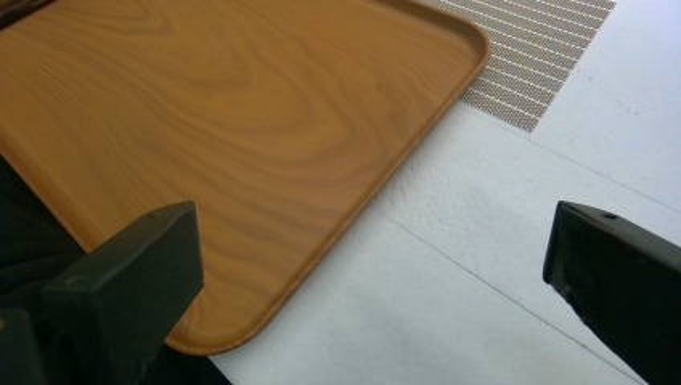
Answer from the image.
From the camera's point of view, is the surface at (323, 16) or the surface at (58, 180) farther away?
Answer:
the surface at (323, 16)
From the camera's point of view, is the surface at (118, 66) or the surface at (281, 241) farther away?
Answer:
the surface at (118, 66)
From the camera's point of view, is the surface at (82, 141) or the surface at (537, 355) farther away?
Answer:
the surface at (82, 141)
